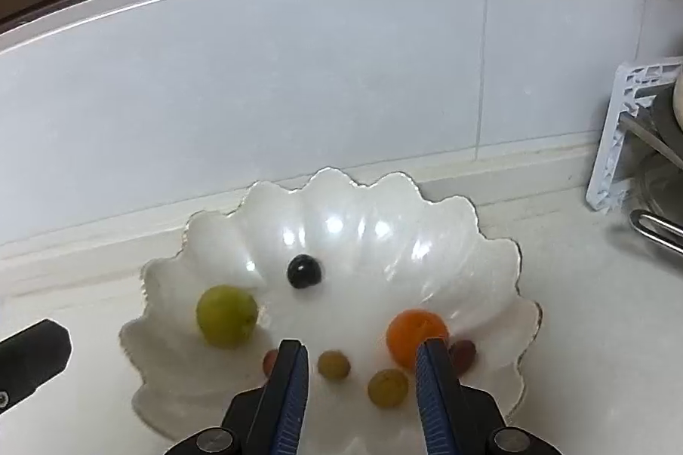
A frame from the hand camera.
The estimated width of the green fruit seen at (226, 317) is 47 mm.
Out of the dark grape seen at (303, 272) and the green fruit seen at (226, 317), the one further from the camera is the dark grape.
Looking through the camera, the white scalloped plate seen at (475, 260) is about 348 mm away.
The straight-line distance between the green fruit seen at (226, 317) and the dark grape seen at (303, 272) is 81 mm.
